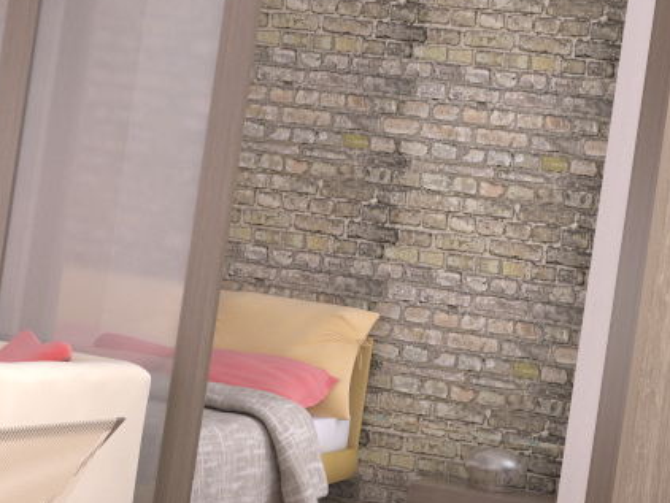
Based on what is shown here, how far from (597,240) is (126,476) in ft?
4.74

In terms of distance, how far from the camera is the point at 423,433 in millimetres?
6800

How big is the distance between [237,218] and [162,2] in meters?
2.97

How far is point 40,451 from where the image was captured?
217cm

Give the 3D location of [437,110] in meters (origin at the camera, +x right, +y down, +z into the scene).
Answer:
(0.50, -0.69, 6.90)

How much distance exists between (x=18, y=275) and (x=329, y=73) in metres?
3.07

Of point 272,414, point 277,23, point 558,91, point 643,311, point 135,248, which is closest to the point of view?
point 643,311

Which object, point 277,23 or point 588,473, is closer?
point 588,473

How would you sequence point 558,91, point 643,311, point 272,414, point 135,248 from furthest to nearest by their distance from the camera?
point 558,91 → point 272,414 → point 135,248 → point 643,311

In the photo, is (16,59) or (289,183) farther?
(289,183)

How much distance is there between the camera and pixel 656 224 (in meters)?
3.53

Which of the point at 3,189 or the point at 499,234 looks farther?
the point at 499,234

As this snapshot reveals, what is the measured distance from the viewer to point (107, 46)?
4.29m

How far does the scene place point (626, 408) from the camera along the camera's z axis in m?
3.51

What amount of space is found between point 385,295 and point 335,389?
59 centimetres

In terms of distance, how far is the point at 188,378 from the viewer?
4121 millimetres

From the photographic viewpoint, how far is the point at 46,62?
435 centimetres

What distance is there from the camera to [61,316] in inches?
168

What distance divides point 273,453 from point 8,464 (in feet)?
11.5

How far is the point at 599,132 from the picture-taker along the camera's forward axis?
667 cm

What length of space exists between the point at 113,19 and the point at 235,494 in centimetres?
180

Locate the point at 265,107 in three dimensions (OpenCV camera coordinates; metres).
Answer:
(-0.34, -0.73, 7.16)

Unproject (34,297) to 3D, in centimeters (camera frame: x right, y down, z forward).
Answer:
(-90, 14, 430)
